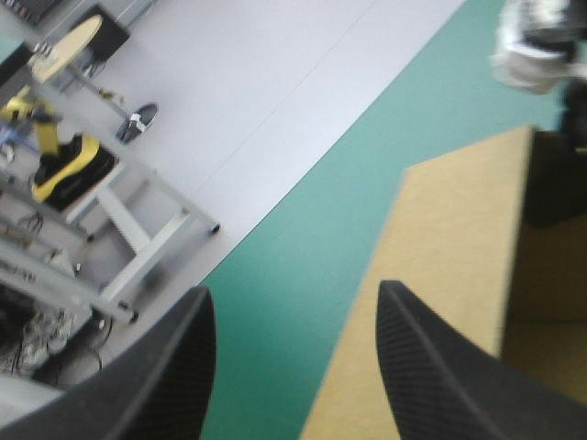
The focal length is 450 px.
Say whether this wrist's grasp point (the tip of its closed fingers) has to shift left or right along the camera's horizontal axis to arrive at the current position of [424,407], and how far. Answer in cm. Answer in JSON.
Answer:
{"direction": "right", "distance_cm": 2.3}

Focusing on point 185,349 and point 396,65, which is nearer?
point 185,349

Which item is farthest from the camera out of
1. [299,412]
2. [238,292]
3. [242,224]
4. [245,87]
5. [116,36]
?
[116,36]

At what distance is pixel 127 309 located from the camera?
6.645 feet

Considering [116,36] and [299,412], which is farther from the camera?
[116,36]

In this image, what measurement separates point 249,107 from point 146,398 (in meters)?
2.506

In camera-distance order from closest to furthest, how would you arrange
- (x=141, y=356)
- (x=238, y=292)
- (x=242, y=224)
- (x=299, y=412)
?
(x=141, y=356), (x=299, y=412), (x=238, y=292), (x=242, y=224)

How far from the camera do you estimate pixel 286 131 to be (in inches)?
85.12

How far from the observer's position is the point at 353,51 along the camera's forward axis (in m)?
2.228

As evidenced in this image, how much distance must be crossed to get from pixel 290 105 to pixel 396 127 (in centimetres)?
166.1

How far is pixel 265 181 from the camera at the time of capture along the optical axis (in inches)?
80.11

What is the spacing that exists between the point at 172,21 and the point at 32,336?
3.256 metres

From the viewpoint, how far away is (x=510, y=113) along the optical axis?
56.4cm

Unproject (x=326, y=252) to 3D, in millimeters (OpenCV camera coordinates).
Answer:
(49, 73, 601)

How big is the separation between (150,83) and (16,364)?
2.333 m

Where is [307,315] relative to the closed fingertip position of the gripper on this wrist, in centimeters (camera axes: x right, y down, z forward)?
(2.0, 11.4, 43.9)

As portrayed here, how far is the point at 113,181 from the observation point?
2976mm

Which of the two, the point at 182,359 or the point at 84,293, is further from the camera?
the point at 84,293

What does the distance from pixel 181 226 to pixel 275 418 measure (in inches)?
64.02

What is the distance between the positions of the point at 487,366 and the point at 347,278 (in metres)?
0.488

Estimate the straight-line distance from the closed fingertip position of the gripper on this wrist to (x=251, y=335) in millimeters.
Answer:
495

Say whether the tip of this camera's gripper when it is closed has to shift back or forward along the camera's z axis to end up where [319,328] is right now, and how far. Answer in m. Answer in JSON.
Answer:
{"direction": "forward", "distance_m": 0.417}

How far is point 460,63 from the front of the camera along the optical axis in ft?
2.192

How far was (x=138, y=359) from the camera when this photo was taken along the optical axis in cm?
8.3

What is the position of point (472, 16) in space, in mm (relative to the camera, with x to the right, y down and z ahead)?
(286, -285, 717)

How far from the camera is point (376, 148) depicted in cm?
66.4

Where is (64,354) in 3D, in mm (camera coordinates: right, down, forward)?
(-1034, 720, 2105)
